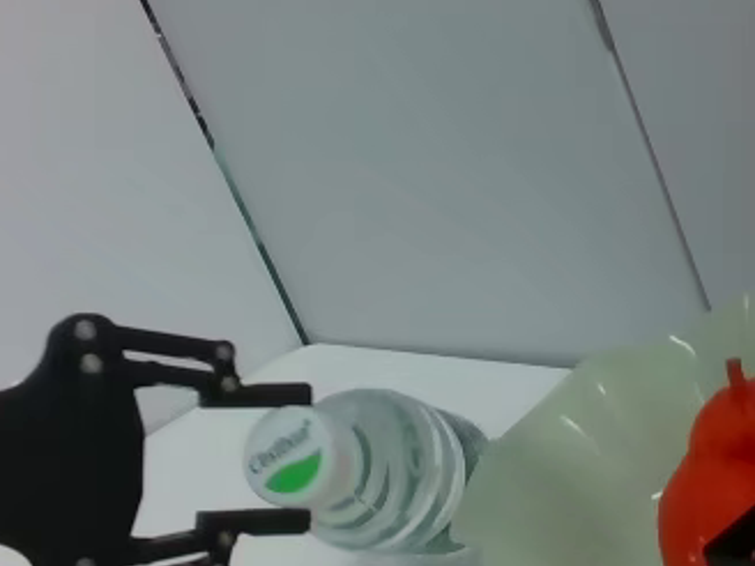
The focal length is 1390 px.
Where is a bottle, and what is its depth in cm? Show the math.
Position in the image: (380, 465)
Edge pixels: (340, 547), (379, 390)
Size in the image = sqrt((379 - 340)**2 + (547 - 390)**2) = 162 px
Physical size ~ 5.8 cm
Depth = focal length * physical size / size in the image = 1390 * 5.8 / 162 = 49.8 cm
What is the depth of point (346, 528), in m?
0.483
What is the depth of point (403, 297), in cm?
84.9
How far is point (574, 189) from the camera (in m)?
0.673
